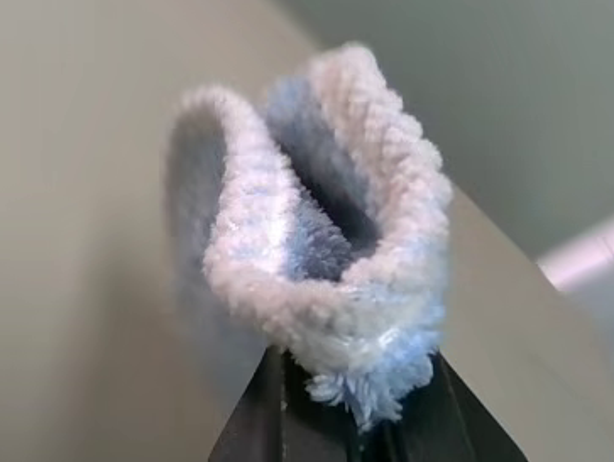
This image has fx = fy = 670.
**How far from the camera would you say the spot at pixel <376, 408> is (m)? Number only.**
0.067

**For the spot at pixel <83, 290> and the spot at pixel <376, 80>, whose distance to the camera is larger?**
spot at pixel <83, 290>

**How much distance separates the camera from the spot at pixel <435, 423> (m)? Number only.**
0.066

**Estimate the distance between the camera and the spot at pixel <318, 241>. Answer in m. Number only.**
0.086

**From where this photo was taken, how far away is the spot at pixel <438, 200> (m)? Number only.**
0.074

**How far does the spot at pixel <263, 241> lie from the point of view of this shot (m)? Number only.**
0.081

